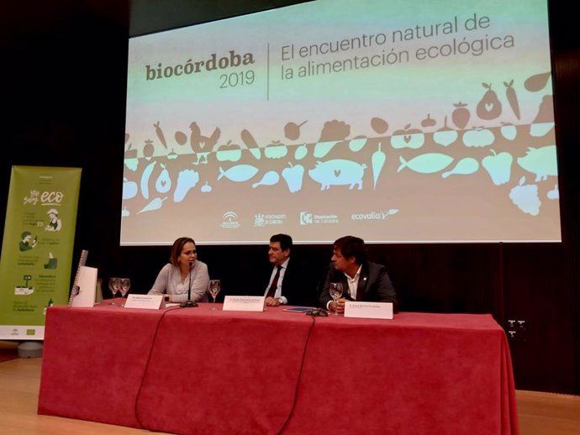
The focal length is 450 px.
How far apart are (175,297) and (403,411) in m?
1.62

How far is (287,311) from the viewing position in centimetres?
217

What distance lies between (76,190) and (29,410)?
234cm

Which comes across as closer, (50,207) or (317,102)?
(317,102)

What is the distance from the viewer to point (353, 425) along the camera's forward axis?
175 cm

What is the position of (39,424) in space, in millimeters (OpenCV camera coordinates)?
(-1240, 1024, 2209)

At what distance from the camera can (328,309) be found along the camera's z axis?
2207 millimetres

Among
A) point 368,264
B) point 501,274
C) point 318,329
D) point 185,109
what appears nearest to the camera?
point 318,329

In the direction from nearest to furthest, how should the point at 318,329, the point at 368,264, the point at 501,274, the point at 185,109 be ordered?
the point at 318,329
the point at 368,264
the point at 501,274
the point at 185,109

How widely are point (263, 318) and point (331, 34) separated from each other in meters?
2.58

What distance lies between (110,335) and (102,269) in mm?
2396

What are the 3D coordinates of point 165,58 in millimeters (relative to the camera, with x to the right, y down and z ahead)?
(-1183, -1510, 4238)

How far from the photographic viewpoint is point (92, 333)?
87.1 inches

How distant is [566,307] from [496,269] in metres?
0.50

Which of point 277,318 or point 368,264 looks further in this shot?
point 368,264

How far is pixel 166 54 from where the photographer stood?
4238mm

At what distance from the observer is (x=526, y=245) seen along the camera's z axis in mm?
3127

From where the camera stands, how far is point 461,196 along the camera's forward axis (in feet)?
10.4

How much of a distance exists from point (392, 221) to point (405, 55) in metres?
1.26

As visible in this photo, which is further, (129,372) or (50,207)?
(50,207)

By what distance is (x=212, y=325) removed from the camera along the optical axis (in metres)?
2.00

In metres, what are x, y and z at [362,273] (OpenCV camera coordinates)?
(0.39, 0.30, 2.42)

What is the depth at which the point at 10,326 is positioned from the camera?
4039 mm
